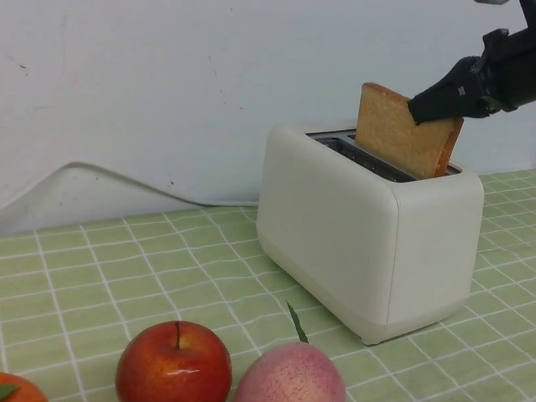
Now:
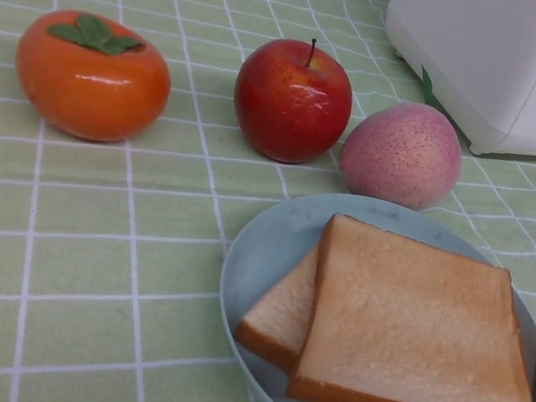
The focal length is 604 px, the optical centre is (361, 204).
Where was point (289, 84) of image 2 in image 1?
[162, 375]
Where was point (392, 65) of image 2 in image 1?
[274, 277]
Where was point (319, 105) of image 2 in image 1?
[195, 383]
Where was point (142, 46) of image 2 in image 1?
[16, 391]
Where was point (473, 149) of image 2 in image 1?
[364, 342]
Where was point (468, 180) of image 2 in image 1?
[365, 377]
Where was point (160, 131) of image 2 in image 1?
out of view
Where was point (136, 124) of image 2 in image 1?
out of view
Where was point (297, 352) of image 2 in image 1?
out of view
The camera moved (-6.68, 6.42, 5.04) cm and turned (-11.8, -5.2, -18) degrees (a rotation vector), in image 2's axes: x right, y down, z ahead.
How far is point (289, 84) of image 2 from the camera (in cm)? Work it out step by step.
Same point in image 1: (162, 375)
Lens distortion: small
Without the rotation = (162, 375) rotated by (11.8, 5.2, 18) degrees = (203, 188)
Shift in y = 188 − 84 = 104 px
Pixels from centre = 188 − 204 = -16 px
Depth = (focal length × move down − pixels from centre × move ahead) ÷ shift = (604 × 6.42 − (-16) × 5.04) ÷ 104 = (3877.68 − (-80.64)) ÷ 104 = 3958.32 ÷ 104 = 38.1 cm
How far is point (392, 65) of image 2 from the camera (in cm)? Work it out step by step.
Same point in image 1: (274, 277)
Lens distortion: small
Without the rotation = (274, 277) rotated by (11.8, 5.2, 18) degrees = (330, 132)
Shift in y = 132 − 65 = 67 px
Pixels from centre = 132 − 204 = -72 px
Depth = (focal length × move down − pixels from centre × move ahead) ÷ shift = (604 × 6.42 − (-72) × 5.04) ÷ 67 = (3877.68 − (-362.88)) ÷ 67 = 4240.56 ÷ 67 = 63.3 cm
